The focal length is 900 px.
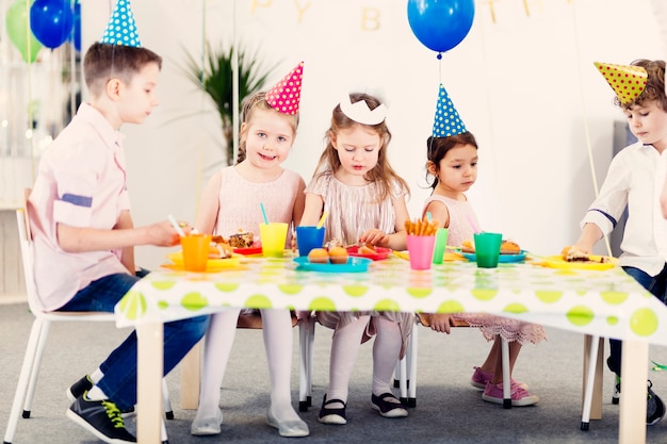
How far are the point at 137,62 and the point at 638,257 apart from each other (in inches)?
61.2

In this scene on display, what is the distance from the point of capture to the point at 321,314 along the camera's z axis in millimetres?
2643

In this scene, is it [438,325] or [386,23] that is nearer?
[438,325]

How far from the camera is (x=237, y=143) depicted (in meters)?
4.55

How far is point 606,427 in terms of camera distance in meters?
2.60

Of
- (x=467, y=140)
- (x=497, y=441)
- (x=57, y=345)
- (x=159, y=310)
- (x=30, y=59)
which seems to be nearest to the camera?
(x=159, y=310)

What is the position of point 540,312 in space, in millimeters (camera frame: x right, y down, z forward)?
(408, 178, 1775)

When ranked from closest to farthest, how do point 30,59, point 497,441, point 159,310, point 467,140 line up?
point 159,310 < point 497,441 < point 467,140 < point 30,59

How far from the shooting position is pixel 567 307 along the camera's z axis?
1.77 metres

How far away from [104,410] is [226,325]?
378 mm

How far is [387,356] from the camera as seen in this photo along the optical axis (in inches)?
104

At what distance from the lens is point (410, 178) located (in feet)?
17.6

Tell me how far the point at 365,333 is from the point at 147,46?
9.91 ft

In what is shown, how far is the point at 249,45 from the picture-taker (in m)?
5.16

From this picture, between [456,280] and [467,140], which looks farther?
[467,140]

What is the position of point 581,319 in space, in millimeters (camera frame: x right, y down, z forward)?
(491, 194, 1790)

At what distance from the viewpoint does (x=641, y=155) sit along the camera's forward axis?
2.73 metres

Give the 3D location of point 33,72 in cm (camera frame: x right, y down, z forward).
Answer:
(-165, -82, 495)

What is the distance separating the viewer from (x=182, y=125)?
5.21 meters

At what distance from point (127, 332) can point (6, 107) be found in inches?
61.2

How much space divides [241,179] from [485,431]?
1.08m

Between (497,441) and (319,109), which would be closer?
(497,441)

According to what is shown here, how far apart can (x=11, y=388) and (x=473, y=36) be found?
338cm
